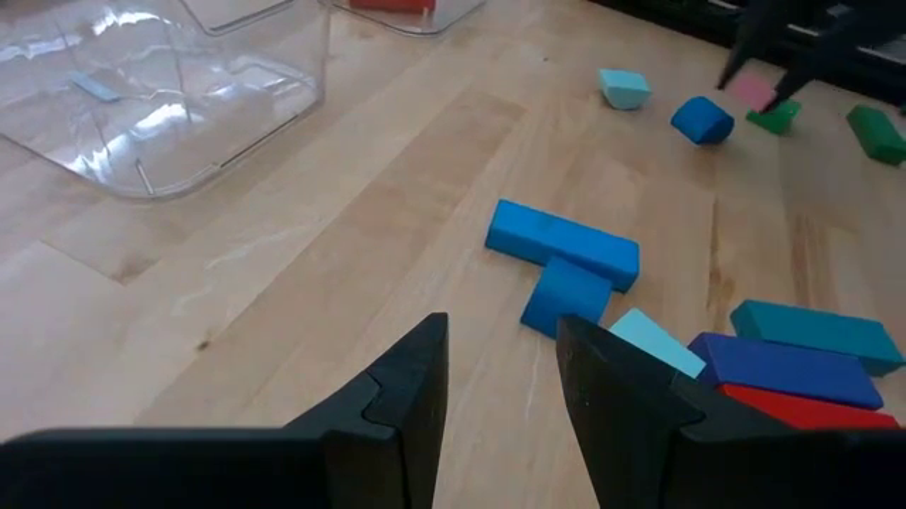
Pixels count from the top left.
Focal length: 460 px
Plotting raw top-origin pixel (x, y) centers on a standard y-up chart, which point sits nearer the chart's top, the teal block at pixel (637, 330) or the blue block at pixel (532, 235)? Answer: the teal block
If the teal block at pixel (637, 330) gets towed away from the middle of the image, which side goes last, right or left? Answer: left
If a grayscale depth render shows close things white and distant things black, which would be whiter, the teal block at pixel (637, 330) or the light-blue cube at pixel (624, 84)? Answer: the teal block
To approach the blue cube at pixel (702, 120) from the side away from the blue block at pixel (532, 235), do I come in from the right or left, in the camera view? Answer: right
Suppose two grippers wait at opposite side edges of the image. Which one, right or left, has the shorter reach to the light-blue cube at pixel (624, 84)? Answer: right
If the blue block at pixel (532, 235) were slid straight toward the blue cube at pixel (702, 120), would it move right or left across the image? Answer: right
